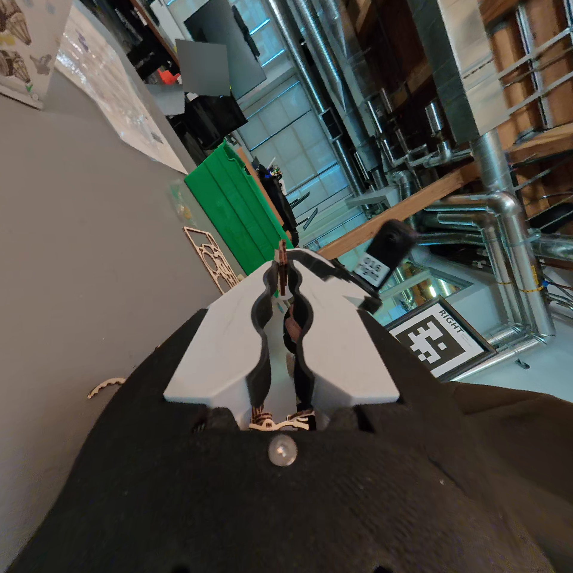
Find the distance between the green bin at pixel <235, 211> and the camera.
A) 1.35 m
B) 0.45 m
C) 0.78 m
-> B) 0.45 m
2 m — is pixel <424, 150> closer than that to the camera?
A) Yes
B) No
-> B) No
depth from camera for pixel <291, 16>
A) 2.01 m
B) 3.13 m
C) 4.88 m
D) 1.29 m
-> C) 4.88 m
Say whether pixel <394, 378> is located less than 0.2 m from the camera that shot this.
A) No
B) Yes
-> B) Yes
